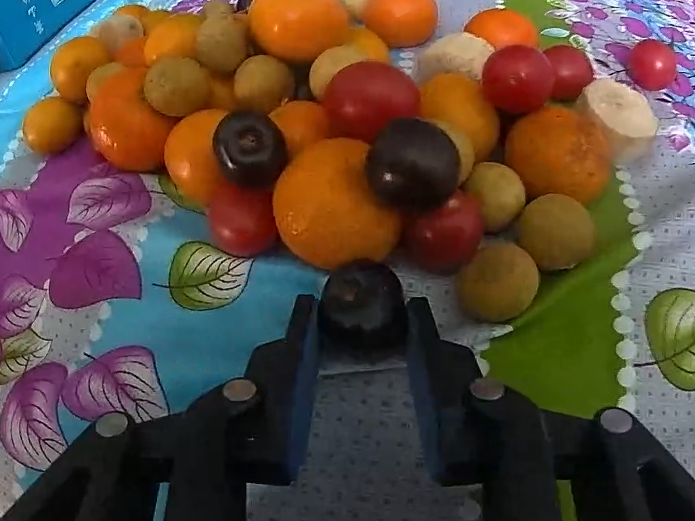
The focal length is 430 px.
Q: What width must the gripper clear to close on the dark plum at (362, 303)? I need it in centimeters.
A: My estimate is 2.3 cm.
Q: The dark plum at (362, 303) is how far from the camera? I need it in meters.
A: I'd estimate 0.111 m.
